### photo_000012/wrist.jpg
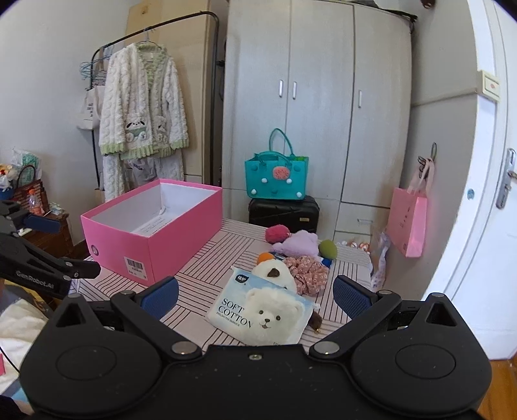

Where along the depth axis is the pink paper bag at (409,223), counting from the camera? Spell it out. Eight hundred eighty-four millimetres.
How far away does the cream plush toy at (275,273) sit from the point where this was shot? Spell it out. Three hundred fifty-five millimetres.
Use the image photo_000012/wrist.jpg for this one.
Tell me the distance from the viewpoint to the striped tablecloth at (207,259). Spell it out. Five hundred five millimetres.
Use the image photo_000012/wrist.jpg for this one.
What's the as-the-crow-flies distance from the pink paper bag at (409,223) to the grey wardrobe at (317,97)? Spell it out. Seven hundred seventy-seven millimetres.
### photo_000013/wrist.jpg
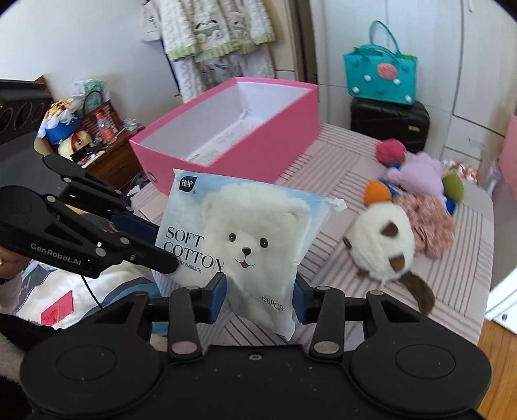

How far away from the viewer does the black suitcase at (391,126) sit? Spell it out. Eight hundred ten millimetres.
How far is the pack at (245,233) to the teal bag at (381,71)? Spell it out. Nine hundred thirty-five millimetres.
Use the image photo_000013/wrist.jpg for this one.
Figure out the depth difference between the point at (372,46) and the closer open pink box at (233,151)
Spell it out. Two hundred eighty-nine millimetres.
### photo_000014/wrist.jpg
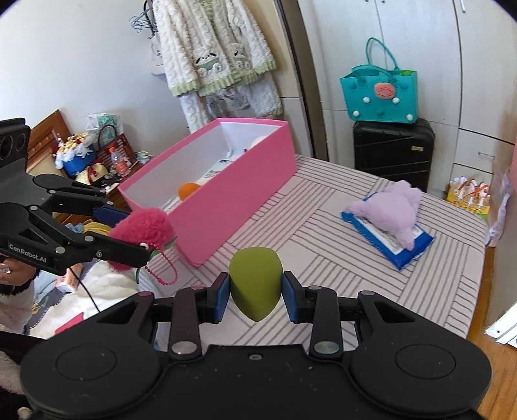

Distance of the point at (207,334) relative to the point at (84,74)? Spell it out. One thousand five hundred sixty-nine millimetres.
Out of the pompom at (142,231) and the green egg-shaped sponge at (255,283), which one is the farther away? The pompom.
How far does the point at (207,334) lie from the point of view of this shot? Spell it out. Two hundred seventy-five millimetres.
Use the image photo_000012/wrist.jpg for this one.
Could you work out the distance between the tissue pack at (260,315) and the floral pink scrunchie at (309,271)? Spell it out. One hundred fifty-five millimetres.
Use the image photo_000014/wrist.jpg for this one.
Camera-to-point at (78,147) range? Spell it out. Nine hundred fifty-six millimetres.
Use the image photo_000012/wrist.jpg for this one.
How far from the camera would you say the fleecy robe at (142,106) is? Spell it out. One thousand thirty millimetres.
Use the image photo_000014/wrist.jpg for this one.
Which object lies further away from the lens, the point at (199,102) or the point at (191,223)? The point at (199,102).
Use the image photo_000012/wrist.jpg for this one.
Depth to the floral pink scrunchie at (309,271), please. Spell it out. Four hundred thirty-seven millimetres.
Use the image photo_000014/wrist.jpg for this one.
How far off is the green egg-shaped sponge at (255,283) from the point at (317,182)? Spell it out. Three hundred forty-four millimetres.
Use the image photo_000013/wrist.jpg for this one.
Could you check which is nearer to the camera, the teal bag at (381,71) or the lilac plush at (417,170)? The lilac plush.
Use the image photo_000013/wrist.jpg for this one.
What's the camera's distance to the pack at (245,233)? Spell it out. One hundred fifty-one millimetres.
